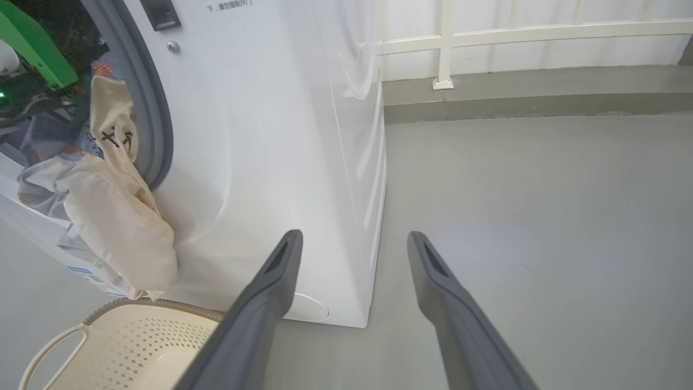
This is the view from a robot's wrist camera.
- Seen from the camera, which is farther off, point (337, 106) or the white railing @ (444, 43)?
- the white railing @ (444, 43)
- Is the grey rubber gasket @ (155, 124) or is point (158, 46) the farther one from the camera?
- the grey rubber gasket @ (155, 124)
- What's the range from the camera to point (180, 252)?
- about 34.3 centimetres
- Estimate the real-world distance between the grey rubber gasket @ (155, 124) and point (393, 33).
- about 81.6 centimetres
